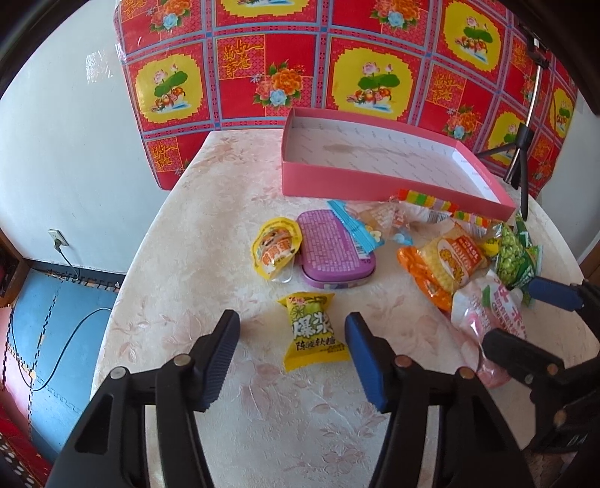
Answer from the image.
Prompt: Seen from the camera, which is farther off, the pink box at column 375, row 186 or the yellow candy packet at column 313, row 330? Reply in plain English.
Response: the pink box

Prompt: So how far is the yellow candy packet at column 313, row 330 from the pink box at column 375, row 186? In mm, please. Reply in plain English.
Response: It comes to 130 mm.

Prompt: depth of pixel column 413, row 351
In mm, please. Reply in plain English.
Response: The camera is 114 mm from pixel column 413, row 351.

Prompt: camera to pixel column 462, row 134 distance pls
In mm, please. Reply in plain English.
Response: 262 mm, roughly.

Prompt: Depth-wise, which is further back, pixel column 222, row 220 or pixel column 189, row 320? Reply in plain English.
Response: Pixel column 222, row 220.

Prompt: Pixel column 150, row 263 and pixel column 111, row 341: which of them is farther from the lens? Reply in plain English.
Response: Looks like pixel column 150, row 263.

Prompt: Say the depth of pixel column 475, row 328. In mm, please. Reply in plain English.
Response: Roughly 100 mm.

